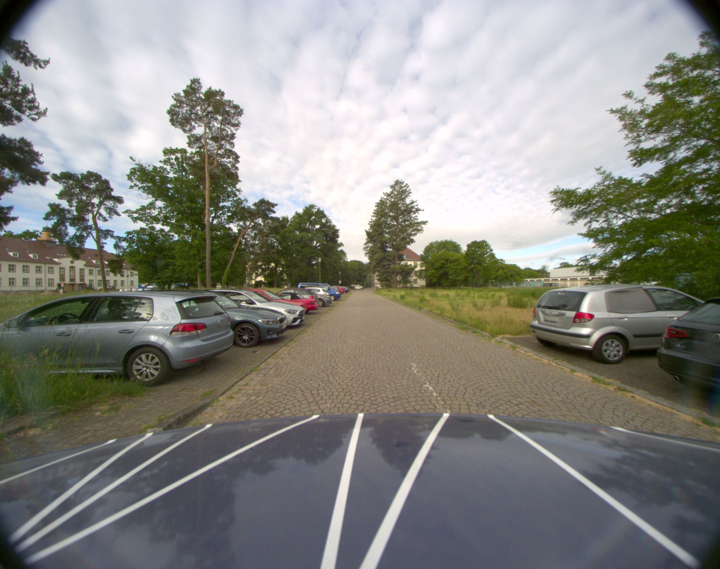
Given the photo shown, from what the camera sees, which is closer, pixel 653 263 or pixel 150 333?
pixel 150 333

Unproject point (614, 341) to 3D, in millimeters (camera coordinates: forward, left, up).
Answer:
(4972, -4967, -1060)

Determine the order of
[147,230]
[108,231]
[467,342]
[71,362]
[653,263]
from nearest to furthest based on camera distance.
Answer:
[71,362]
[467,342]
[653,263]
[108,231]
[147,230]

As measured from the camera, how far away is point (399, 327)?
10.0 metres

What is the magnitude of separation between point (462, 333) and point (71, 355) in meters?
9.35

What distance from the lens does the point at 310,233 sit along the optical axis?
73.4 metres

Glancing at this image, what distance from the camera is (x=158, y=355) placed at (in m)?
3.84

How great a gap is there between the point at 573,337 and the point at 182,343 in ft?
23.1

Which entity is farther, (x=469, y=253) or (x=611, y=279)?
(x=469, y=253)

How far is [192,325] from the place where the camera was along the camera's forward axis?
14.2 feet

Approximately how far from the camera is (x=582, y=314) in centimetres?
502

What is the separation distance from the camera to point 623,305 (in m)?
4.89

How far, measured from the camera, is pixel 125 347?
383 cm

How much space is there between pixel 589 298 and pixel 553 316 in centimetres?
73

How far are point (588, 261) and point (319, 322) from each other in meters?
11.0

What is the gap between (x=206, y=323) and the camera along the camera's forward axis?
462 centimetres

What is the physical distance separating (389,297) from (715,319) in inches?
1195

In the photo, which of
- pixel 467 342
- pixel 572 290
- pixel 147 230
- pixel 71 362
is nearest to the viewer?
pixel 71 362

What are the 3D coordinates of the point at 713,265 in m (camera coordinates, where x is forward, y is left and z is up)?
(5.88, -8.19, 0.50)

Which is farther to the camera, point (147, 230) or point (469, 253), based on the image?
point (147, 230)

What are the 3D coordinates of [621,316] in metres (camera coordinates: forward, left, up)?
(4.82, -4.96, -0.55)

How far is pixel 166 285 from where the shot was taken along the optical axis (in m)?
63.6

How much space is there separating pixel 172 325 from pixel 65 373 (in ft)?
4.30
